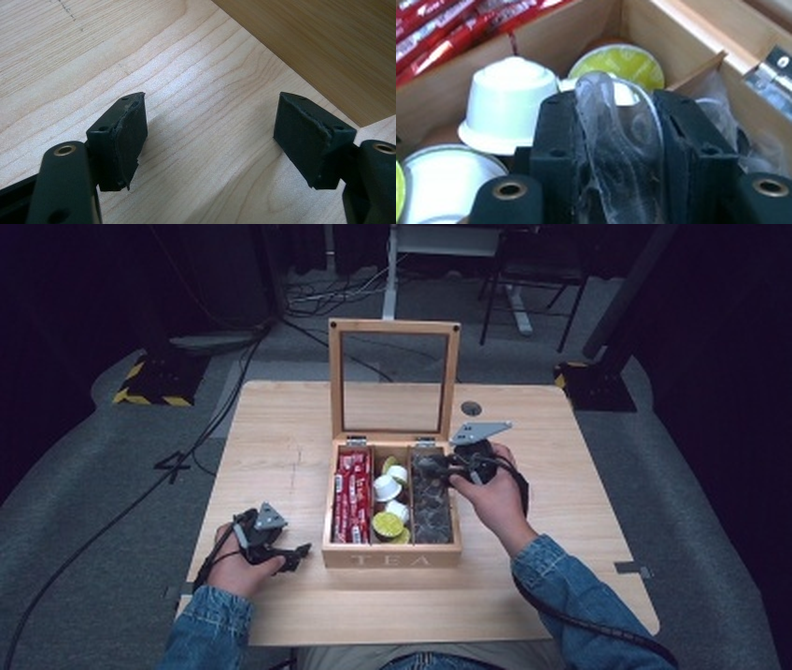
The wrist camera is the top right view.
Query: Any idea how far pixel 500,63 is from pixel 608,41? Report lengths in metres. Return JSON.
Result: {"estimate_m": 0.071}
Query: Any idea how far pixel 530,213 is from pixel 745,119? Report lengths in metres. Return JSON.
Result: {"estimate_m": 0.144}
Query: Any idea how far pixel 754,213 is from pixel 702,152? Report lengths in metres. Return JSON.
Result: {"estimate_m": 0.015}
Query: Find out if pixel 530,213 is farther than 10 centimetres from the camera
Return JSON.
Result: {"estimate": false}
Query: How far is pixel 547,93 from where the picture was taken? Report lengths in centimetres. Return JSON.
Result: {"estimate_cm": 17.8}
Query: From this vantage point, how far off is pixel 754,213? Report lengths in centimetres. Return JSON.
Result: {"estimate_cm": 6.5}
